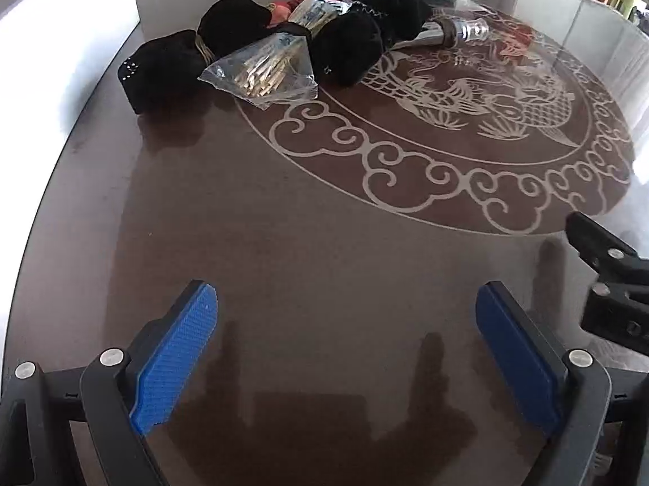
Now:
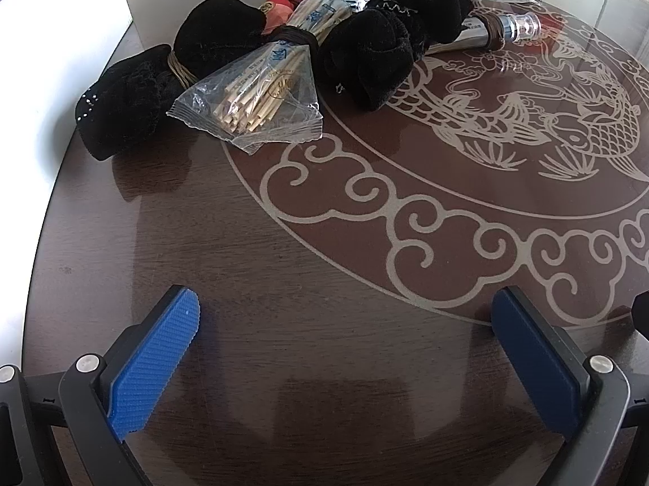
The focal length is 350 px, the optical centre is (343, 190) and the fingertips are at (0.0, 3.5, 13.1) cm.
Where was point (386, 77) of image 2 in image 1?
[362, 64]
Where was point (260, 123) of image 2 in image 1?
[270, 89]
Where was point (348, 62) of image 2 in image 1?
[334, 51]
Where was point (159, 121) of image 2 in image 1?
[189, 85]
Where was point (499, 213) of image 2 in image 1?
[445, 156]
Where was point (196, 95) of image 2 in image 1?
[219, 67]
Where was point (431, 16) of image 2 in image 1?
[397, 19]
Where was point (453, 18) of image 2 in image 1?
[414, 22]
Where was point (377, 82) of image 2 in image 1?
[355, 67]
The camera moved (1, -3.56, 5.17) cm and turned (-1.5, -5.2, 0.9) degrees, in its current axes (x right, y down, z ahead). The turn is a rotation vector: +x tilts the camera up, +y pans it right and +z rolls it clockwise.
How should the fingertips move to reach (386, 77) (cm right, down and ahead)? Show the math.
In image 1: (362, 64)
Lens distortion: too large to triangulate
Estimated depth ≈ 15.0 cm
Right of the camera ≈ 2.0 cm
Down from the camera ≈ -5.1 cm
From the fingertips = (right, down, depth) - fingertips = (2.0, -5.1, 15.0) - (0.0, 3.5, 13.1) = (2.0, -8.6, 1.9) cm
Is that point where the fingertips would close? no
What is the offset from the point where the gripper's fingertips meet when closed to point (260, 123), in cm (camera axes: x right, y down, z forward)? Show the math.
In image 1: (270, 89)
Lens distortion: too large to triangulate
Estimated depth ≈ 14.9 cm
Right of the camera ≈ -3.6 cm
Down from the camera ≈ -3.0 cm
From the fingertips = (right, down, depth) - fingertips = (-3.6, -3.0, 14.9) - (0.0, 3.5, 13.1) = (-3.6, -6.5, 1.8) cm
Is that point where the fingertips would close? no
